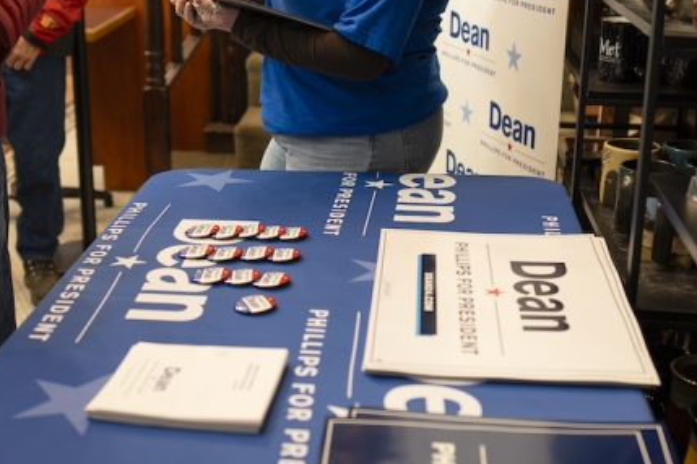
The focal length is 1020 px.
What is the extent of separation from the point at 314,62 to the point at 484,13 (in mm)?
1289

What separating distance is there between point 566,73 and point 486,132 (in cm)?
30

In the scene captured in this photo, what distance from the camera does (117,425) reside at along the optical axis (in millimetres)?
1020

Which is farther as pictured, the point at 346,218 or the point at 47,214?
the point at 47,214

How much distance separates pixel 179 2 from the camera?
6.48 feet

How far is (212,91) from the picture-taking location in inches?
179

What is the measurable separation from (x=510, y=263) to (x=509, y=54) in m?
1.58

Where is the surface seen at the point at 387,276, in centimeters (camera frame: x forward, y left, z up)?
(137, -5, -6)

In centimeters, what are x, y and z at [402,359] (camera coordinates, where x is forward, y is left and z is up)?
(115, -6, -14)

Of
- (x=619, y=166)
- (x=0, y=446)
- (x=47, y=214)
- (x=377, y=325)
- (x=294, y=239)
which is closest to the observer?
(x=0, y=446)

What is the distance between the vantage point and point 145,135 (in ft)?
12.2

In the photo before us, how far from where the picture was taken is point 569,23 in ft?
8.75

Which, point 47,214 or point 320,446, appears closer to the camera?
point 320,446

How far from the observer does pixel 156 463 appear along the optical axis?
0.96m

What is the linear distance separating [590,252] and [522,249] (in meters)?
0.09

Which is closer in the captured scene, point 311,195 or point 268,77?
point 311,195

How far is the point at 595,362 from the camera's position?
1159mm

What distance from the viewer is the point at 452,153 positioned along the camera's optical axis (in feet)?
10.9

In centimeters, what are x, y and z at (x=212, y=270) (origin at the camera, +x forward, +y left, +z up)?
(139, 19, -5)

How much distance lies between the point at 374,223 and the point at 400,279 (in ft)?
0.85

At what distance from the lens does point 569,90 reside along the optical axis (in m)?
3.23

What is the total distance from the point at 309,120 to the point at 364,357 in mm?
926

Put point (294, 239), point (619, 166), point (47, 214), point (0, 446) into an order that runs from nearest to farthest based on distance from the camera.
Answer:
1. point (0, 446)
2. point (294, 239)
3. point (619, 166)
4. point (47, 214)
